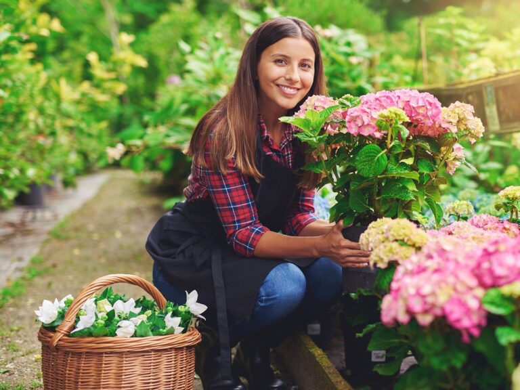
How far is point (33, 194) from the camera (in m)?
6.570
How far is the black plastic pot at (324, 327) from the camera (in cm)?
257.8
